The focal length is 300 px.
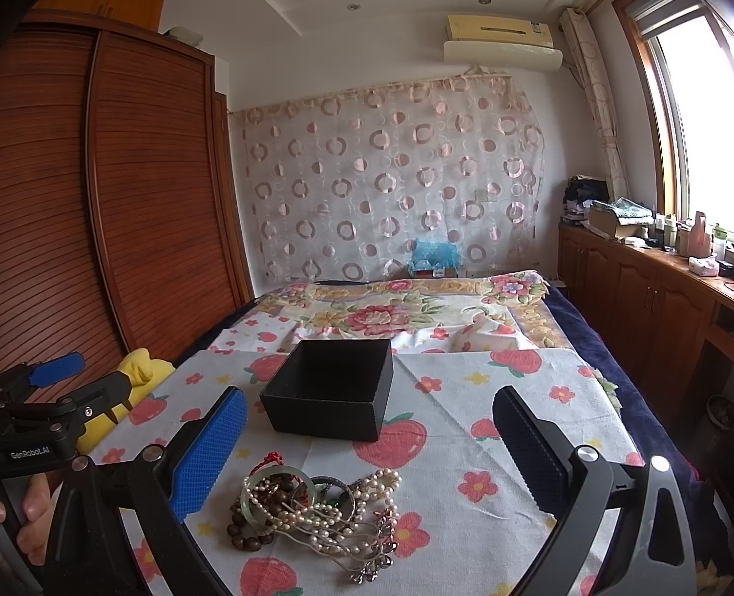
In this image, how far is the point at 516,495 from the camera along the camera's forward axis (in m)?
0.196

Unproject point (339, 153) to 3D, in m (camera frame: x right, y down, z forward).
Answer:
(-0.197, -1.036, 1.979)

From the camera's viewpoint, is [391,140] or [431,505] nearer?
[431,505]

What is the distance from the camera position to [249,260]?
7.816 feet

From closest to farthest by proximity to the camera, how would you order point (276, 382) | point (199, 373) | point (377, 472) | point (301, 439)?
point (377, 472), point (301, 439), point (276, 382), point (199, 373)

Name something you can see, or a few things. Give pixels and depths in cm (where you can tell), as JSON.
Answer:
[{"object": "slatted wooden wardrobe", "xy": [104, 197]}, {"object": "circle-patterned curtain", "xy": [392, 182], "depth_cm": 200.7}, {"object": "window", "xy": [704, 99]}, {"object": "white cloth", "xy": [470, 417], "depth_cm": 30.3}, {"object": "open black box", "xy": [331, 395]}, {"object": "bed", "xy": [402, 309], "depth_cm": 128.9}]

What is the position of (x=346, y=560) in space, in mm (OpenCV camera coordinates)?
(-17, 202, 166)

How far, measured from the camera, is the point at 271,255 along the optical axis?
2337 mm

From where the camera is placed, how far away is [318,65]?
69.46 inches

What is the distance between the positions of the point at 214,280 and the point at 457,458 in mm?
1301

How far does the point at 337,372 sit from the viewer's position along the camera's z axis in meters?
0.404

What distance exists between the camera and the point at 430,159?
6.246 ft

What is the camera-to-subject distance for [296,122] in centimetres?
193.4

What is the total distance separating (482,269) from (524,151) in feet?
3.074

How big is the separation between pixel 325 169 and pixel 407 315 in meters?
1.374

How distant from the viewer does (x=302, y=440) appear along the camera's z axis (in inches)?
11.91

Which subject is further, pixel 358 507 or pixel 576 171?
pixel 576 171

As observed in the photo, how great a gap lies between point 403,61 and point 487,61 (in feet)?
1.995
